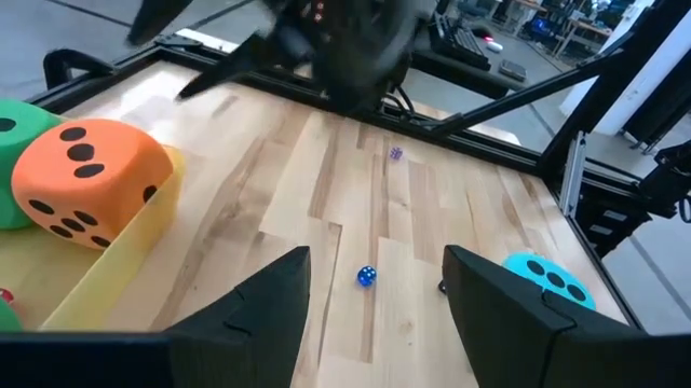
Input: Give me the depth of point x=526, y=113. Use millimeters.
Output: 3548 millimeters
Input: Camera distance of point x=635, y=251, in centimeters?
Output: 209.2 centimeters
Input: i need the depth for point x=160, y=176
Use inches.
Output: 11.3 inches
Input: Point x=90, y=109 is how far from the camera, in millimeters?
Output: 438 millimeters
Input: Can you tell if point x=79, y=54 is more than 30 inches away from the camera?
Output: No
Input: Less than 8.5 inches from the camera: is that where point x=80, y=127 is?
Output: No
